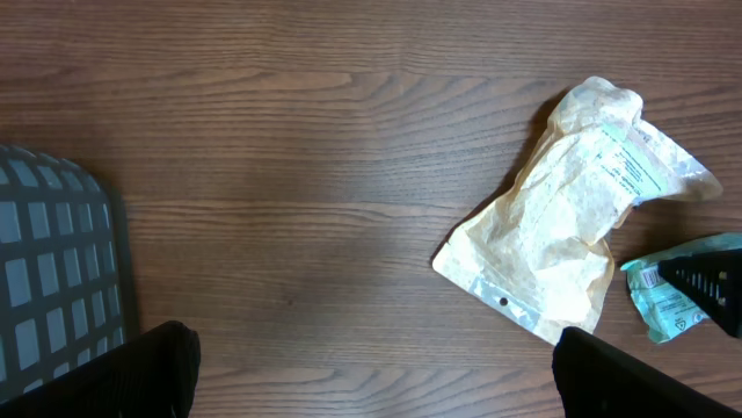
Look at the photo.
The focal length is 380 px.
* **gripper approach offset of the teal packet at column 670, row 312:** 7.8 in
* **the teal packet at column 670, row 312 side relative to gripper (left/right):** right
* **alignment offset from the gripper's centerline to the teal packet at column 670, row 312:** right: 10.9 in and down: 6.5 in
